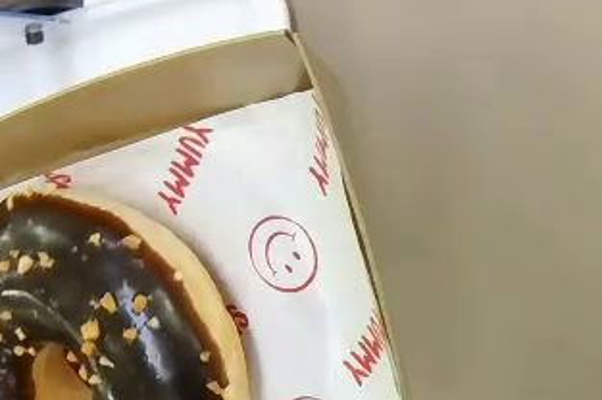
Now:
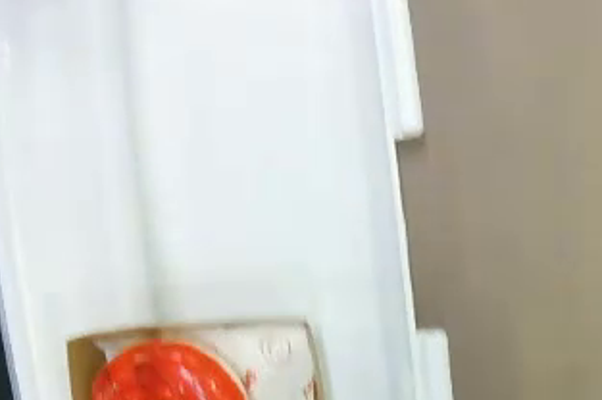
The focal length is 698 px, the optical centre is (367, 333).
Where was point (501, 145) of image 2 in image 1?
[391, 243]
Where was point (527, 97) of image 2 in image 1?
[415, 201]
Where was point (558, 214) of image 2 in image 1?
[440, 301]
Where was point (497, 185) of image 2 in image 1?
[387, 277]
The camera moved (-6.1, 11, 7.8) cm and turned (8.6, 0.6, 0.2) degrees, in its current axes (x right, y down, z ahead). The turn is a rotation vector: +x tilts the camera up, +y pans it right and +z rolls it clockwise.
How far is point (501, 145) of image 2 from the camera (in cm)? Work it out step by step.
Same point in image 1: (391, 243)
Lens distortion: too large to triangulate
Depth ~ 35.8 cm
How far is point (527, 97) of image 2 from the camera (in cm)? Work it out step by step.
Same point in image 1: (415, 201)
Lens distortion: too large to triangulate
Depth ~ 35.2 cm
